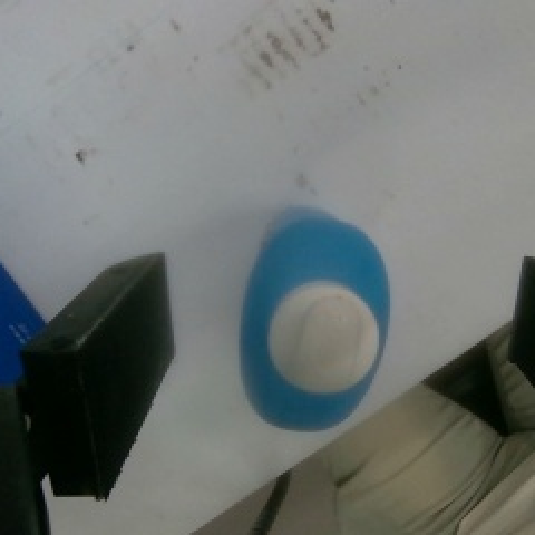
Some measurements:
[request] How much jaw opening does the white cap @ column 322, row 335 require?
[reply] It measures about 0.031 meters.
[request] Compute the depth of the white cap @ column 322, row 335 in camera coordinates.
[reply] Roughly 0.132 meters.
